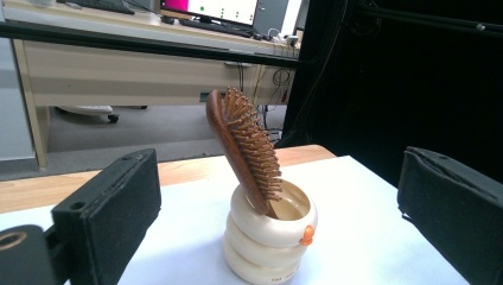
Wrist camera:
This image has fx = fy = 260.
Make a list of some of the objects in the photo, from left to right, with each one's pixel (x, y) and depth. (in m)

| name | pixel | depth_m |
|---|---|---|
| wooden desk | [29, 192] | 0.372 |
| wooden desk | [50, 74] | 1.125 |
| office chair | [107, 111] | 1.739 |
| black keyboard | [188, 23] | 1.460 |
| brown wooden hairbrush | [246, 145] | 0.219 |
| cream ceramic cup | [259, 248] | 0.275 |
| wooden desk | [362, 236] | 0.413 |

